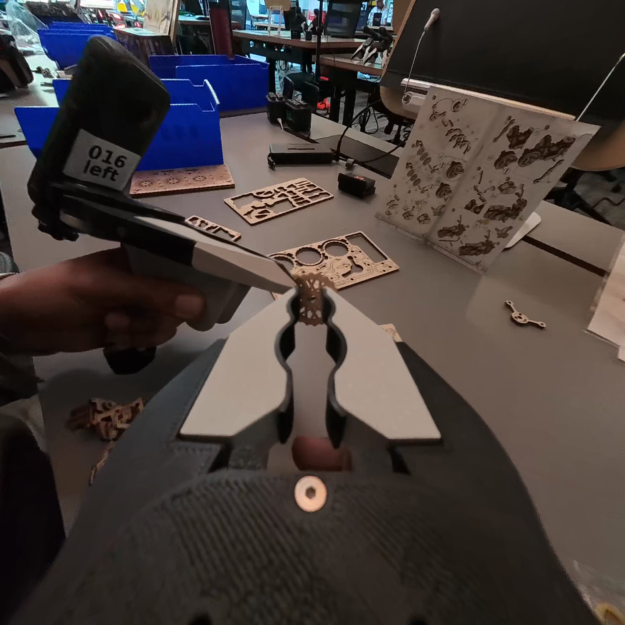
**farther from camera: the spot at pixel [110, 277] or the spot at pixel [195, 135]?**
spot at pixel [195, 135]

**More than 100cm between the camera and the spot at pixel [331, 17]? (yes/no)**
yes

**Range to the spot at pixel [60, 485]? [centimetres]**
17.2

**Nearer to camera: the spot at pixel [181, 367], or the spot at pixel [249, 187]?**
spot at pixel [181, 367]

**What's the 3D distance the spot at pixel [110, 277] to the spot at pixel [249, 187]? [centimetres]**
37.0

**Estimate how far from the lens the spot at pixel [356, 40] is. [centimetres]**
217.1

